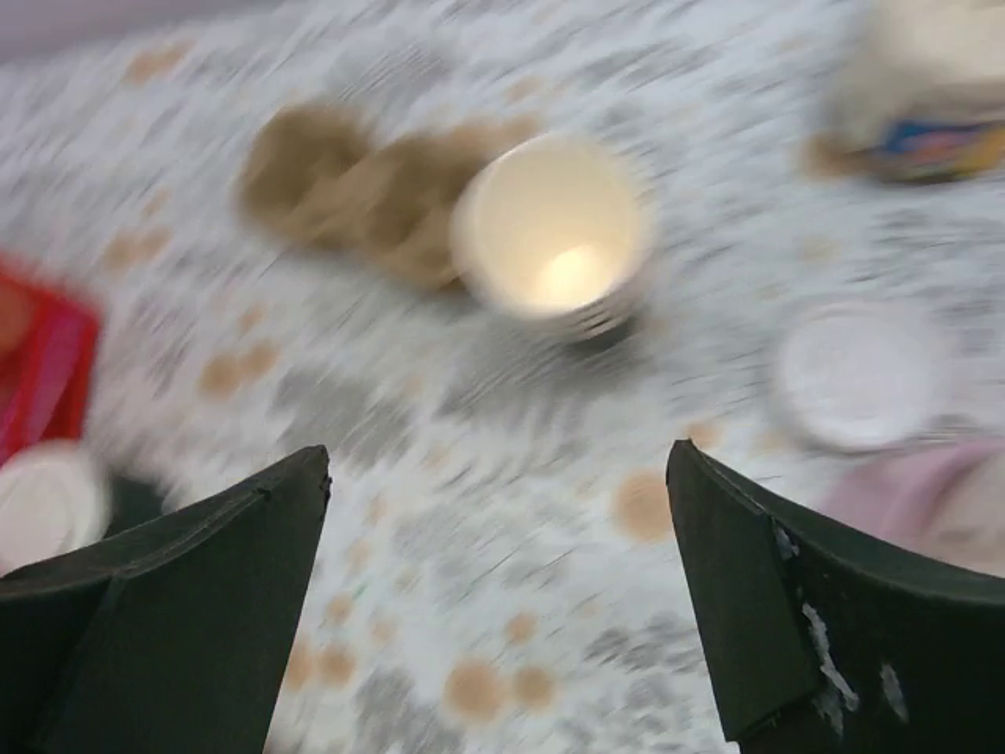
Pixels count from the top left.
- Approaching the white lid seen at (859, 365) to sweep it apart from the cup seen at (550, 228): come at it from the left or right, in camera terms?
- left
- If the arm carries something sideways from the cup seen at (550, 228) to the white lid seen at (859, 365), which direction does it move across the picture, left or right?
- right
